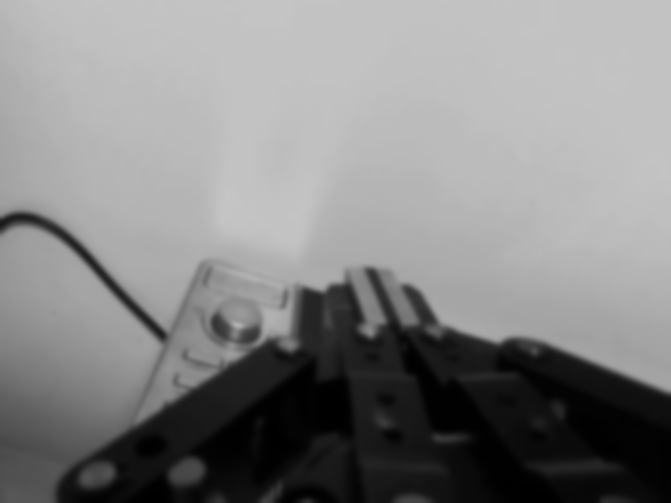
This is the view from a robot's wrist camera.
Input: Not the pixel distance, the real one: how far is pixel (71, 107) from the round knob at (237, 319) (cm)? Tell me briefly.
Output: Around 19.6 cm, point to point.
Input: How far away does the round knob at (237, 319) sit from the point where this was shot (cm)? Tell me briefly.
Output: The round knob at (237, 319) sits about 34.9 cm away.
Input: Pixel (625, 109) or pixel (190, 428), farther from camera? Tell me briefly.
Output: pixel (625, 109)
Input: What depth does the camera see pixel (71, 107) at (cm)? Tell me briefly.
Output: Approximately 37.8 cm.
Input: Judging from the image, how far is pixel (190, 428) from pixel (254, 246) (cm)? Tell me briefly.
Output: Somewhere around 34.5 cm.
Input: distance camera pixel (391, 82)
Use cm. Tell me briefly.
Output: Roughly 37.4 cm.
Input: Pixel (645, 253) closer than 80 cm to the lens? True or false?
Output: True
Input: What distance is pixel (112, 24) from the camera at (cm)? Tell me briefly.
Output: That's 35.2 cm.
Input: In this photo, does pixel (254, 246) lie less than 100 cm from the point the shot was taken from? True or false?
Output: True
